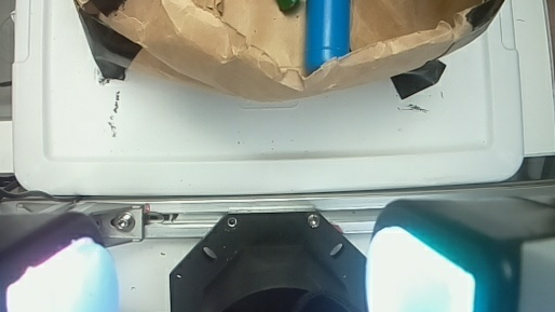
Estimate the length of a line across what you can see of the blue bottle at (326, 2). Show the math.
True size ≈ 3.1 cm
Endpoints: (307, 2), (349, 2)
Size in the image = 349 - 307 = 42 px
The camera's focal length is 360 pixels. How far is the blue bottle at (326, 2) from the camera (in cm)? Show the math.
Depth = focal length * true size / size in the image = 360 * 3.1 / 42 = 26.6 cm
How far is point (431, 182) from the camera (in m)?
0.270
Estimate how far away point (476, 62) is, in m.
0.276
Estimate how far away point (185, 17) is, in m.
0.160
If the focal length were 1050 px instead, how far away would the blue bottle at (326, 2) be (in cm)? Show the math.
Depth = focal length * true size / size in the image = 1050 * 3.1 / 42 = 77.5 cm
